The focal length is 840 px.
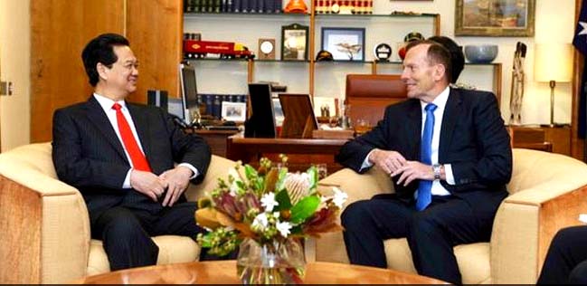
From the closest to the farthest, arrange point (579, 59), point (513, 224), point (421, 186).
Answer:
point (513, 224) → point (421, 186) → point (579, 59)

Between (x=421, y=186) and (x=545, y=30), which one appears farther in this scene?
(x=545, y=30)

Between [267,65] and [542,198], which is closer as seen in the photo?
[542,198]

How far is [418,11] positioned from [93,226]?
482 centimetres

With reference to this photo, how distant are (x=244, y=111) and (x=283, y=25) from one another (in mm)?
837

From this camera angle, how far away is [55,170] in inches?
136

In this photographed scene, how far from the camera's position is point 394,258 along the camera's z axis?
330cm

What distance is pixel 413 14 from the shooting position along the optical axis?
7289mm

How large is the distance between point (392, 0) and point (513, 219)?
4683 mm

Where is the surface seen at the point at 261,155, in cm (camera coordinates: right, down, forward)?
(-19, 7, 498)

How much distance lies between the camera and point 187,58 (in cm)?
729

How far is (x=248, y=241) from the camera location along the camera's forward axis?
2.23 meters

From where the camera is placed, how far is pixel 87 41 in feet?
19.4

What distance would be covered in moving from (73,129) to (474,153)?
1658mm

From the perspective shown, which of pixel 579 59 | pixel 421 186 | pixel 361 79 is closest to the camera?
pixel 421 186

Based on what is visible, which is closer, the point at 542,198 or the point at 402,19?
the point at 542,198

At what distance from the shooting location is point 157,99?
16.3 ft

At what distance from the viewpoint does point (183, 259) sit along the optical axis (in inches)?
126

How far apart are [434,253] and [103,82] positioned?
5.20 ft

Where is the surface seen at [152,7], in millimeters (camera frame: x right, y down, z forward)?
(-1118, -1072, 6680)

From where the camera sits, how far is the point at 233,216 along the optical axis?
2197 millimetres

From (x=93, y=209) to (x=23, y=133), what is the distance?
2.49 metres

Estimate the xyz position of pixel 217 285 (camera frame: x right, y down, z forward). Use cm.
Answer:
(-21, 39, 229)
